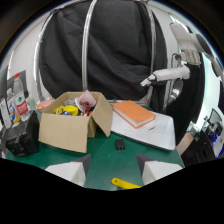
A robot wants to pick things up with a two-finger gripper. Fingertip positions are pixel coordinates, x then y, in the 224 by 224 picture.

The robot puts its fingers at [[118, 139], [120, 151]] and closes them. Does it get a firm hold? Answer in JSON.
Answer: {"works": true}

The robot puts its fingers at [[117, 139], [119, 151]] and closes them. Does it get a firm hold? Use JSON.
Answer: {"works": true}

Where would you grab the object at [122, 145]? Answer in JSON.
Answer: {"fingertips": [[112, 145], [126, 145]]}

